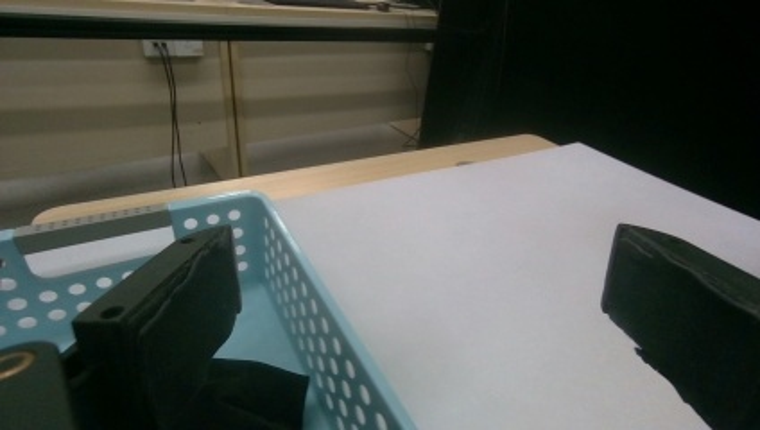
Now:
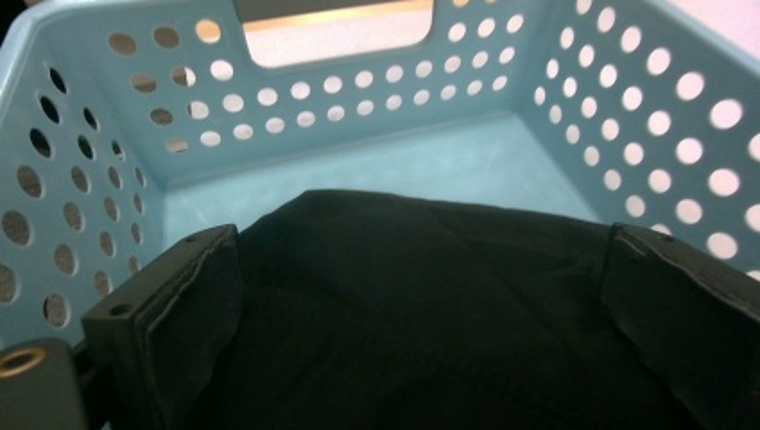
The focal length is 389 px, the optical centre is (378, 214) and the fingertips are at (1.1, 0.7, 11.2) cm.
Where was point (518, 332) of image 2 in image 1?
out of view
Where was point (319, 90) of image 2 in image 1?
[93, 287]
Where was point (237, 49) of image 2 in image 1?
[19, 270]
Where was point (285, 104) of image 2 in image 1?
[65, 299]
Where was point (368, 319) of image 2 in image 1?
out of view
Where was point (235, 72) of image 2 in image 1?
[18, 284]
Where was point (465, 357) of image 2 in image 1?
out of view
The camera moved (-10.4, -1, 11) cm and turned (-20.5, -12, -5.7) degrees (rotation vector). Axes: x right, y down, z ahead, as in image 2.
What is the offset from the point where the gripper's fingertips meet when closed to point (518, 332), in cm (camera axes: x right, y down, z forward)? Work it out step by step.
Match in image 1: out of view, so can't triangulate
Estimated depth ≈ 12.2 cm
Right of the camera = (x − centre x) × depth / focal length = (518 − 378) × 12.2 / 389 = 4.4 cm
Down from the camera = (y − centre y) × depth / focal length = (332 − 214) × 12.2 / 389 = 3.7 cm
Offset = (right, down, depth) − fingertips = (4.4, 3.7, 12.2) − (1.1, 0.7, 11.2) = (3.3, 3.0, 1.0) cm
Between the fingers? no
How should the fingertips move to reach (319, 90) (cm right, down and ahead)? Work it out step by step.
Match in image 1: (93, 287)
Lens distortion: small
Corrected for the turn = (93, 287) rotated by (20.5, 12, 5.7) degrees = (203, 124)
Parallax in x = 203 − 319 = -116 px
Pixels from centre = 203 − 378 = -175 px
Depth = (focal length × move right − pixels from centre × move ahead) / parallax = (389 × (-10.4) − (-175) × 11) / (-116) = (-4045.6 − (-1925)) / (-116) = -2120.6 / (-116) = 18.3 cm
Right of the camera = (x − centre x) × depth / focal length = (319 − 378) × 18.3 / 389 = -2.8 cm
Down from the camera = (y − centre y) × depth / focal length = (90 − 214) × 18.3 / 389 = -5.8 cm
Offset = (right, down, depth) − fingertips = (-2.8, -5.8, 18.3) − (1.1, 0.7, 11.2) = (-3.9, -6.5, 7.1) cm
Between the fingers? no
